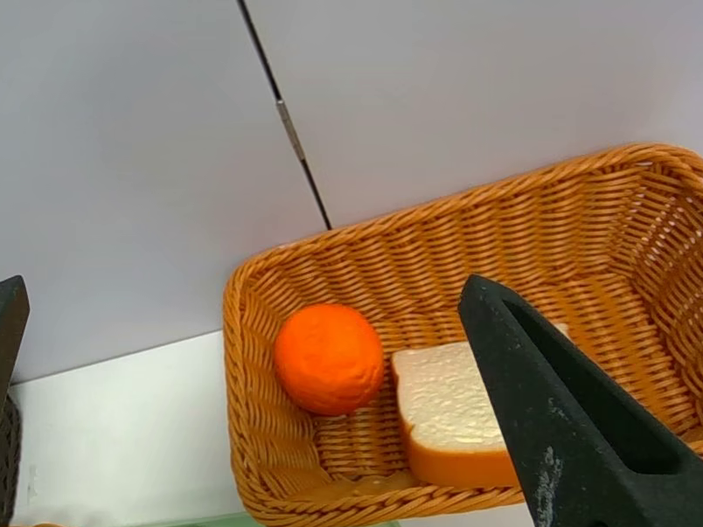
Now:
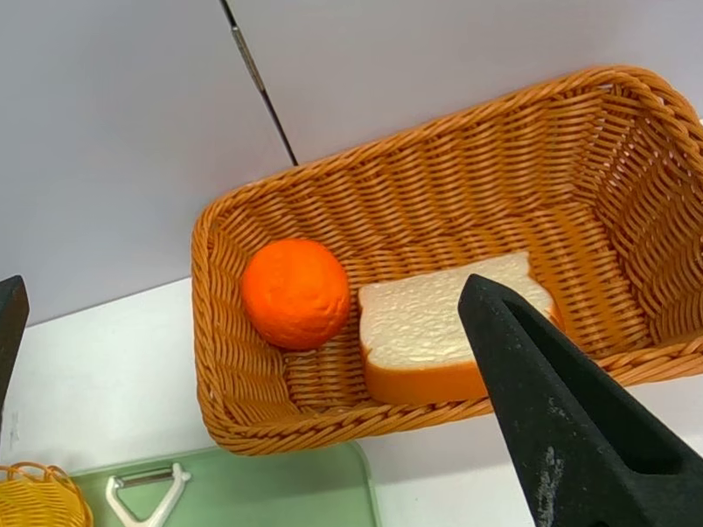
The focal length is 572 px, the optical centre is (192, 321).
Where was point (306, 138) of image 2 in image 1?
[342, 204]
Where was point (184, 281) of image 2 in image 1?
[212, 337]
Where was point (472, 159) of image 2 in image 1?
[508, 229]
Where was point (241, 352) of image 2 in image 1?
[274, 418]
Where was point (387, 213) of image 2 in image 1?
[420, 278]
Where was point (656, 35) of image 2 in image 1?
[694, 116]
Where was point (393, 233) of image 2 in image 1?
[426, 298]
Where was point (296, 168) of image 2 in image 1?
[330, 232]
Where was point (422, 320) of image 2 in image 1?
[464, 395]
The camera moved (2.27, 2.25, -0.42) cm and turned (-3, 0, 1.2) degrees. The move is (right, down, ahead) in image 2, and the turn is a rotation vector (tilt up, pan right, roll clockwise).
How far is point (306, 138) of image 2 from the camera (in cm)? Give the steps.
Match in image 1: (342, 204)
Lens distortion: small
Corrected for the turn = (342, 204) rotated by (3, 0, -1.2) degrees = (341, 169)
Shift in x = 341 - 306 = 35 px
Pixels from centre = 341 - 192 = 149 px
Depth = (focal length * move right - pixels from centre * move ahead) / shift = (572 * 2.27 - 149 * (-0.42)) / 35 = (1298.44 - (-62.58)) / 35 = 1361.02 / 35 = 38.9 cm
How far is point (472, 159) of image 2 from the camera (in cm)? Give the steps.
Match in image 1: (508, 229)
Lens distortion: small
Corrected for the turn = (508, 229) rotated by (3, 0, -1.2) degrees = (509, 191)
Shift in x = 509 - 472 = 37 px
Pixels from centre = 509 - 192 = 317 px
Depth = (focal length * move right - pixels from centre * move ahead) / shift = (572 * 2.27 - 317 * (-0.42)) / 37 = (1298.44 - (-133.14)) / 37 = 1431.58 / 37 = 38.7 cm
